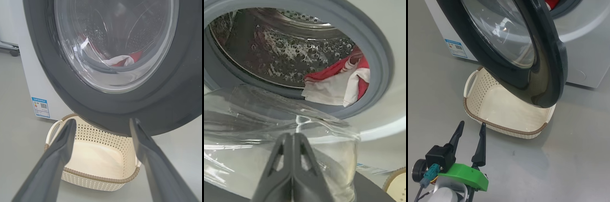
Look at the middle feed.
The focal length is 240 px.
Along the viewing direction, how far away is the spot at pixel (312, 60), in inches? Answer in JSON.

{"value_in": 23.7}

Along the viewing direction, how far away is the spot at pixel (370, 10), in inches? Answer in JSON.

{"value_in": 10.8}

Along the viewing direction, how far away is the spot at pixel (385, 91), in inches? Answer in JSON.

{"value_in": 15.3}

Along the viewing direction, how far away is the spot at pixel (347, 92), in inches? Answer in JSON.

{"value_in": 16.7}

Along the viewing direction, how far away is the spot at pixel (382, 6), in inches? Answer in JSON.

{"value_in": 10.7}

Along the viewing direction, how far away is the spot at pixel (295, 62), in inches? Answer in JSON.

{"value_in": 23.9}

